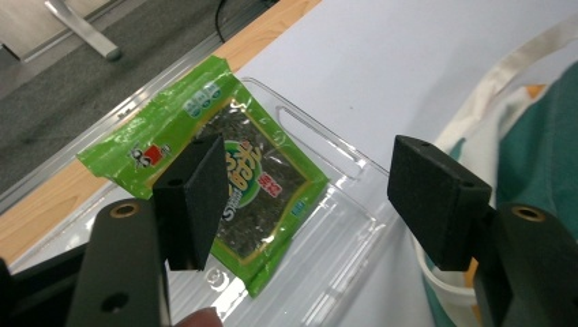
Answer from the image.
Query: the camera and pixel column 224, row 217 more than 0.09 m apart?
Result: Yes.
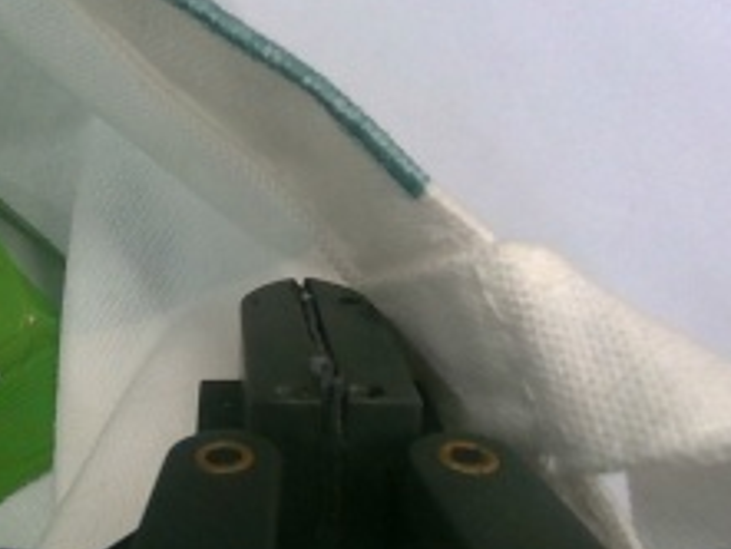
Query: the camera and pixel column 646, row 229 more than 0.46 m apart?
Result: No.
